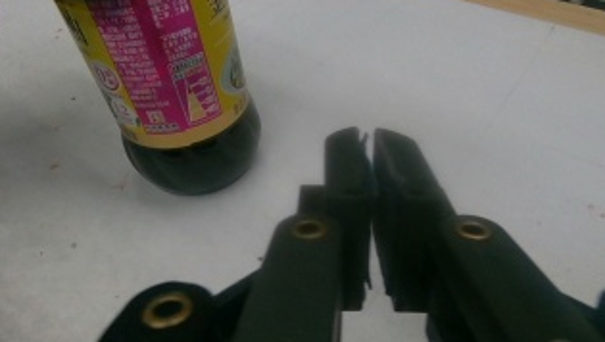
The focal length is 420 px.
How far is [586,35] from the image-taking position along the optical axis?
29.8cm

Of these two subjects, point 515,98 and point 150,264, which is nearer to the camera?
point 150,264

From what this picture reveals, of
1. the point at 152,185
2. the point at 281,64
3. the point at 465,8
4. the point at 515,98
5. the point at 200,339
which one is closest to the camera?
the point at 200,339

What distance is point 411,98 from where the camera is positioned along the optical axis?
0.252 m

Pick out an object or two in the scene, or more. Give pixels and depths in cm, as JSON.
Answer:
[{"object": "bottle", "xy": [171, 66], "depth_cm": 15.4}]

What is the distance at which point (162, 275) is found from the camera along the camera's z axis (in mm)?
177

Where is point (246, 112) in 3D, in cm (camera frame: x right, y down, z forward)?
(-2.6, -2.8, 19.5)

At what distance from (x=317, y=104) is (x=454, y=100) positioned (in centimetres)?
8.5

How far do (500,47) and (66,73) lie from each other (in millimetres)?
309

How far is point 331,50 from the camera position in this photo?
29.8 cm

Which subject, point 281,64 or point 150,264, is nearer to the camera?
point 150,264

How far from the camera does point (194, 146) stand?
181 millimetres

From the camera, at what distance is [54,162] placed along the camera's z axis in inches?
9.04

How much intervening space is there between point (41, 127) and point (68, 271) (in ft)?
0.365

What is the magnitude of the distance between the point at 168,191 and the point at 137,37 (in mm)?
80

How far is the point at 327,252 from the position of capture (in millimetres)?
65

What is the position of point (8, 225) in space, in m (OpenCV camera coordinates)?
(-0.135, 0.025, 0.201)

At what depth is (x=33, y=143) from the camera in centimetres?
24.2
